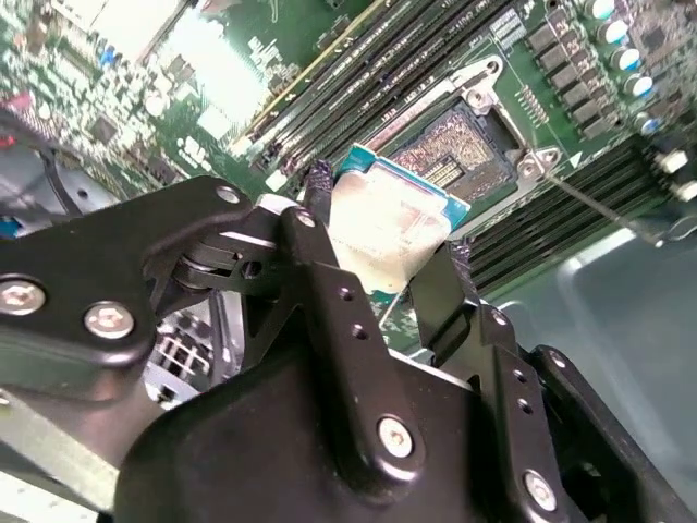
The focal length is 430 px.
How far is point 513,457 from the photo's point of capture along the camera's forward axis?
70 millimetres

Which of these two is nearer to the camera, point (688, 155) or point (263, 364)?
point (263, 364)

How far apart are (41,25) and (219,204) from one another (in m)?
0.167

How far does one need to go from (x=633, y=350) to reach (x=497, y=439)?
0.159 meters

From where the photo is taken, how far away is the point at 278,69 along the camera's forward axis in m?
0.197

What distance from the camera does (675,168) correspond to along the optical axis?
197mm

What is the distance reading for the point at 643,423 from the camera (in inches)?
6.75

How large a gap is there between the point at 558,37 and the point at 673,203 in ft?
0.367

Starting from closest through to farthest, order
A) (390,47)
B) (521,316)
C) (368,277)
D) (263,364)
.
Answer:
(263,364) → (368,277) → (390,47) → (521,316)

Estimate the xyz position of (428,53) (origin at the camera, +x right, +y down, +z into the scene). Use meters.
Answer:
(0.036, -0.090, 0.189)

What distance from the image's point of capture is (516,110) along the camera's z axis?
0.203 meters

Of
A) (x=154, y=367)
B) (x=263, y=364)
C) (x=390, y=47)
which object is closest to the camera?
(x=263, y=364)

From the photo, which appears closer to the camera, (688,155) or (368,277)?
(368,277)

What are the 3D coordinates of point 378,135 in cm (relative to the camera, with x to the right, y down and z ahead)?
(1.5, -6.0, 21.1)

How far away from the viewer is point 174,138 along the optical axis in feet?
0.715

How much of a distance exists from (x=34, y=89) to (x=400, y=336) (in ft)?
0.803

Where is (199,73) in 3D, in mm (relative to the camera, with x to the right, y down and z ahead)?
(-68, -86, 199)

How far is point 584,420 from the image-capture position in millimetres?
95

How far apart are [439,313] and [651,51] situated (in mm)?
159

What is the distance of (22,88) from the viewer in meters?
0.206

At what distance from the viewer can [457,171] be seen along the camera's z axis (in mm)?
218

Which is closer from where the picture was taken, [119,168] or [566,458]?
[566,458]

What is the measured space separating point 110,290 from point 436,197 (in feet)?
0.340
